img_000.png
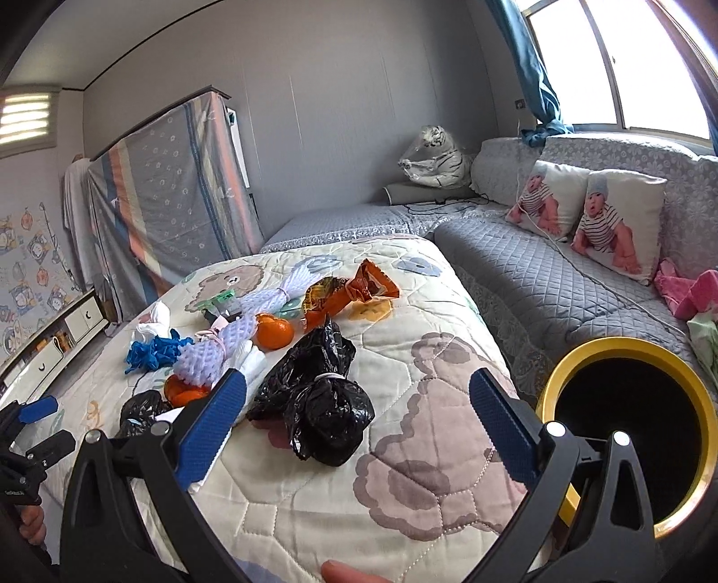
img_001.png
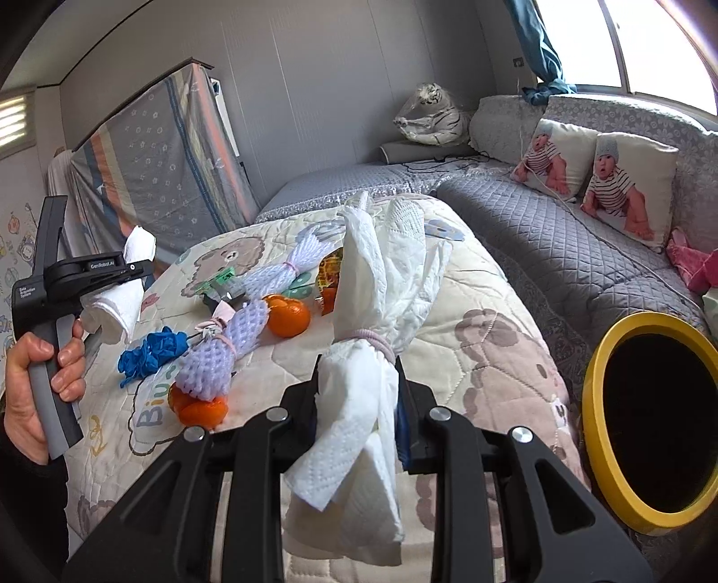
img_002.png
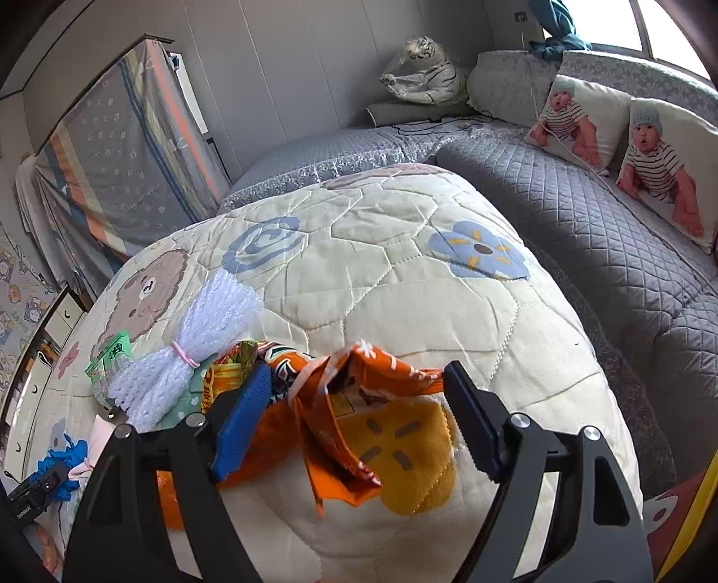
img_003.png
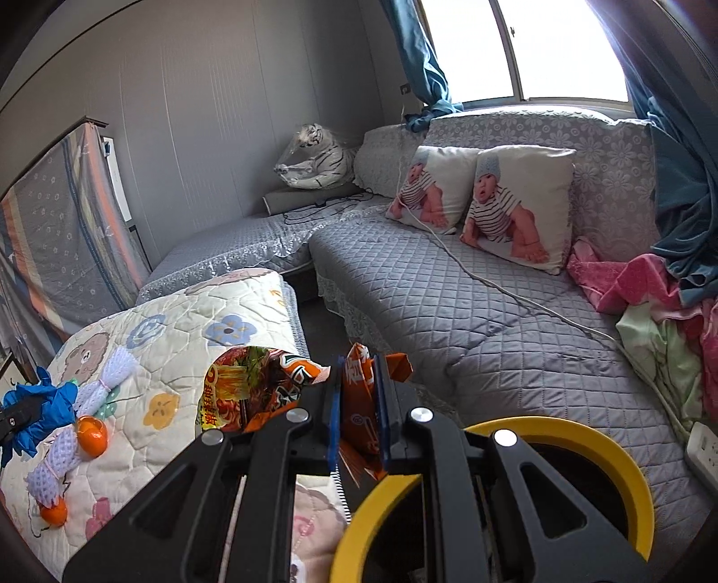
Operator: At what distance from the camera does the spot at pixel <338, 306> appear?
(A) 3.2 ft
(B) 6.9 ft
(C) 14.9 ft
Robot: (A) 3.2 ft
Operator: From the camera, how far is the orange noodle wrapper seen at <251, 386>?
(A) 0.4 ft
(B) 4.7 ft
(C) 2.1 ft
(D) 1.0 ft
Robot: (A) 0.4 ft
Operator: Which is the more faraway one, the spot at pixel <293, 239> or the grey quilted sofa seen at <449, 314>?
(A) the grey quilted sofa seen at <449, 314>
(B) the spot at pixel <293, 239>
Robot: (B) the spot at pixel <293, 239>
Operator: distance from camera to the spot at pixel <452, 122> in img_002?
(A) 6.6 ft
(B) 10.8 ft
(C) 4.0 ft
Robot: (C) 4.0 ft
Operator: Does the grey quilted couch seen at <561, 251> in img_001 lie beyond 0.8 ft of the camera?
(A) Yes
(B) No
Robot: (A) Yes
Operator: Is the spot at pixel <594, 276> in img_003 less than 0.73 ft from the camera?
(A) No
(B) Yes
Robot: (A) No
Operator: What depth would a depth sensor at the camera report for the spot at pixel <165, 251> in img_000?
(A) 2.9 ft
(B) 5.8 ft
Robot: (B) 5.8 ft
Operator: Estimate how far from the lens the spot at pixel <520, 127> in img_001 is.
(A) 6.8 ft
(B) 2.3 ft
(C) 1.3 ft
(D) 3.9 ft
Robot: (D) 3.9 ft
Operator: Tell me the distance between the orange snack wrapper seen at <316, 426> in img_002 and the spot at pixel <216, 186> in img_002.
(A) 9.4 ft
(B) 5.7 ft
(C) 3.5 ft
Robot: (B) 5.7 ft
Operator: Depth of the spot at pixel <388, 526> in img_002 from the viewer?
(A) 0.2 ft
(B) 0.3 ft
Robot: (B) 0.3 ft
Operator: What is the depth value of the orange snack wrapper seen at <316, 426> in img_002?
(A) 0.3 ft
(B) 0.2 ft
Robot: (A) 0.3 ft
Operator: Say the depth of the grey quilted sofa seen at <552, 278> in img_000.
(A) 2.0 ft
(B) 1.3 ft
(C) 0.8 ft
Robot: (A) 2.0 ft
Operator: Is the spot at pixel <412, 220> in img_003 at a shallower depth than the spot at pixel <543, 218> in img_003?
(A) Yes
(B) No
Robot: (B) No
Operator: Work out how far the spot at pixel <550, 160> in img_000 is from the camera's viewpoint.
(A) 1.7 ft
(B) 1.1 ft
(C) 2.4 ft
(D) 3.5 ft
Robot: (D) 3.5 ft
